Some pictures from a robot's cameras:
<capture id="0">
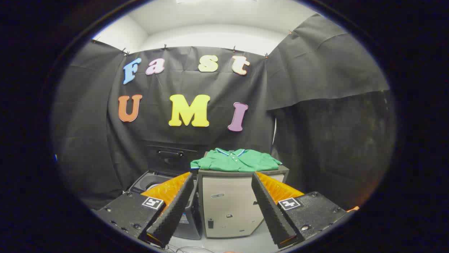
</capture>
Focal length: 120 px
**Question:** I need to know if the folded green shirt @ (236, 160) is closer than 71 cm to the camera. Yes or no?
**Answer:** Yes.

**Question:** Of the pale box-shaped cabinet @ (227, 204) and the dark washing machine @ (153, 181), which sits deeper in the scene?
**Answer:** That would be the dark washing machine.

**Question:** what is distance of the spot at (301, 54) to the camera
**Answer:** 46.6 cm or so.

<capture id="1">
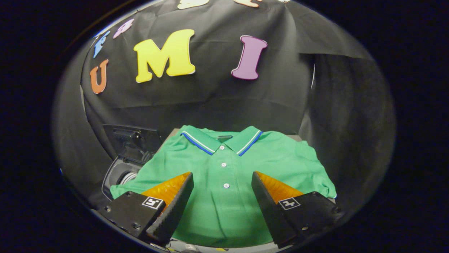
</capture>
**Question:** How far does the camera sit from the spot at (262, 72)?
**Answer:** The depth is 49.9 cm.

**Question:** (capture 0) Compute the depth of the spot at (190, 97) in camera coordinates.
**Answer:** 96.1 cm or so.

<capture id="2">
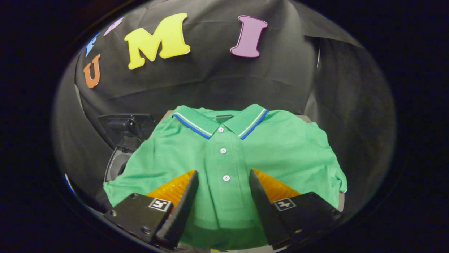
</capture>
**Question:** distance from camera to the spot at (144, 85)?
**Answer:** Around 49.5 cm.

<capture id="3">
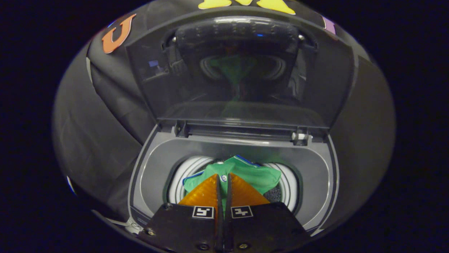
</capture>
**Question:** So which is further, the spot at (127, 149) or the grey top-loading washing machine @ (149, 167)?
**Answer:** It's the spot at (127, 149).

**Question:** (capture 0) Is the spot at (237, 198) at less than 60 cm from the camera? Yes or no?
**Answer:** Yes.

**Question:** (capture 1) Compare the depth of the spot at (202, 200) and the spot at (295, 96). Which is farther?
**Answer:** The spot at (295, 96) is further away.

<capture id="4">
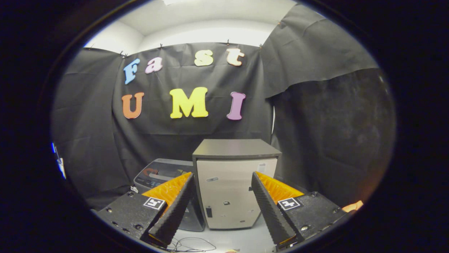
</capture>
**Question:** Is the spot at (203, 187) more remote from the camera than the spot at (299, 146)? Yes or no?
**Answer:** No.

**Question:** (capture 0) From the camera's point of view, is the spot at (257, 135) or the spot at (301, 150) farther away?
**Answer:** The spot at (257, 135) lies farther out.

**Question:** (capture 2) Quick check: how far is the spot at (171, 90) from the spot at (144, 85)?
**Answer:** approx 17.9 cm

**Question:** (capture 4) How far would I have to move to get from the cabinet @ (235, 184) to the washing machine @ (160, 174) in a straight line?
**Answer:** Around 49.2 cm, point to point.

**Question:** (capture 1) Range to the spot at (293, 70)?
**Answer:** Depth: 45.1 cm.

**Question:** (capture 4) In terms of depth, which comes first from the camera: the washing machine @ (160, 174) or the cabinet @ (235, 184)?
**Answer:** The cabinet sits closer.

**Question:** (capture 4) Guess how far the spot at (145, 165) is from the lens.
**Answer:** It's roughly 107.3 cm from the lens.

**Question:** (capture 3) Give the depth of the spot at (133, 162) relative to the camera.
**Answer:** I'd estimate 70.4 cm.

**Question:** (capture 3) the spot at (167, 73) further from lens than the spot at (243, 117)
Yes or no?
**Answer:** No.

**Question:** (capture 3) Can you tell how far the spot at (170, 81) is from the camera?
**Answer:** The spot at (170, 81) sits about 16.1 cm away.

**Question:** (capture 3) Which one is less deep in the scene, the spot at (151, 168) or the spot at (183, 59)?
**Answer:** the spot at (183, 59)

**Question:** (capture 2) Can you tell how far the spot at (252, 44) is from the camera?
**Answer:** The spot at (252, 44) sits about 38.1 cm away.

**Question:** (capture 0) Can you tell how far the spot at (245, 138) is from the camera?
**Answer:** Somewhere near 106.6 cm.

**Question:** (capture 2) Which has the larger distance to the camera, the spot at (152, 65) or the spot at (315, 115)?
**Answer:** the spot at (315, 115)

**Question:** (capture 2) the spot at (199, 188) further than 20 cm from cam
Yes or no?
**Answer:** No.

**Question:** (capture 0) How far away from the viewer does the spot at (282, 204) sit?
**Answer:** It's roughly 6.2 cm from the lens.

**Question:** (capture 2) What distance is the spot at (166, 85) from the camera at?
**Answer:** The camera is 52.1 cm from the spot at (166, 85).

